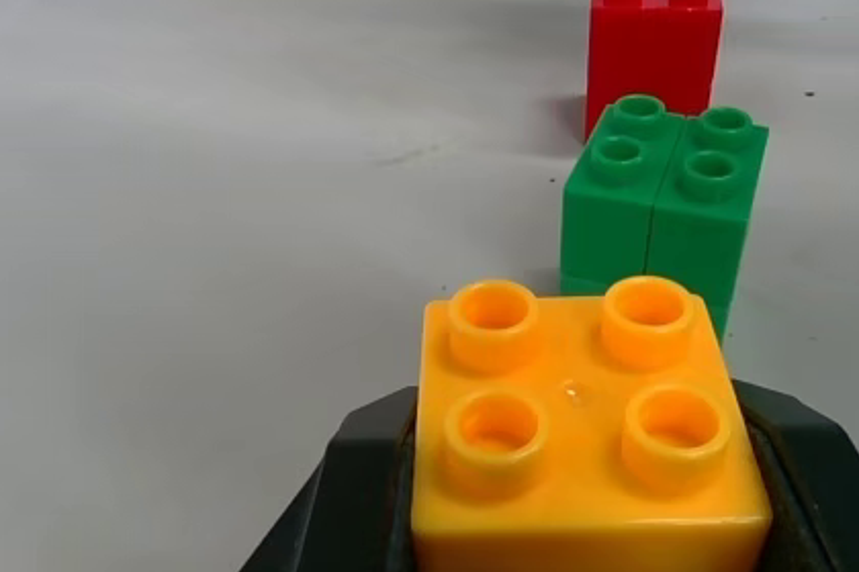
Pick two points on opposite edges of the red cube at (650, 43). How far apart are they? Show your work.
Physical span ≈ 3.1 cm
Endpoints: (590, 41), (718, 47)
Span in pixels = √((718 − 590)² + (47 − 41)²) = 128 px
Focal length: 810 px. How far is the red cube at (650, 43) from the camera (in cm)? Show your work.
Distance from the camera = focal length × physical span ÷ span in pixels = 810 × 3.1 ÷ 128 = 19.6 cm
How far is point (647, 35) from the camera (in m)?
0.193
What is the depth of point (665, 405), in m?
0.077
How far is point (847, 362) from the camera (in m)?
0.155
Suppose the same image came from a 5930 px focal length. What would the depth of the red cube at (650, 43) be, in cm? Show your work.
Distance from the camera = focal length × physical span ÷ span in pixels = 5930 × 3.1 ÷ 128 = 143.6 cm
